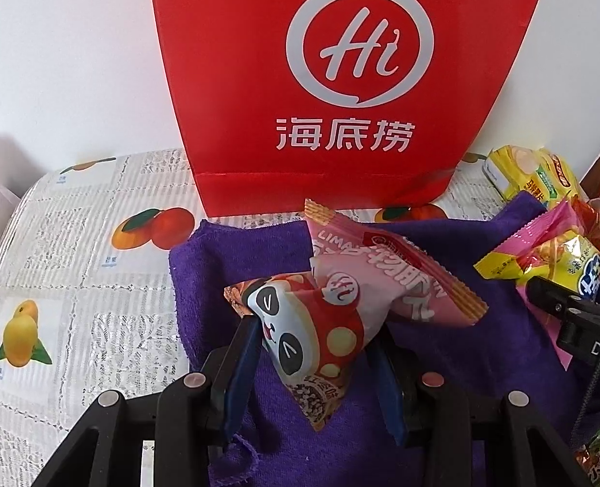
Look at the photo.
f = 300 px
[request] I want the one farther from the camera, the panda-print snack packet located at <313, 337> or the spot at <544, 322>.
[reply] The spot at <544, 322>.
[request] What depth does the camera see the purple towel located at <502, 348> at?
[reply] 18.3 cm.
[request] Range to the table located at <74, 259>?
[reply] 22.0 cm.
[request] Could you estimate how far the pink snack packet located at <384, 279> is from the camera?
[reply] 9.0 cm.
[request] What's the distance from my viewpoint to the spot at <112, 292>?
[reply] 20.6 cm.
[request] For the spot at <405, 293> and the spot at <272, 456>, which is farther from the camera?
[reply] The spot at <272, 456>.
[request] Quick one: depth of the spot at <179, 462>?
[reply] 4.5 cm.
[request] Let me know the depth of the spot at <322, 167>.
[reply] 21.6 cm.
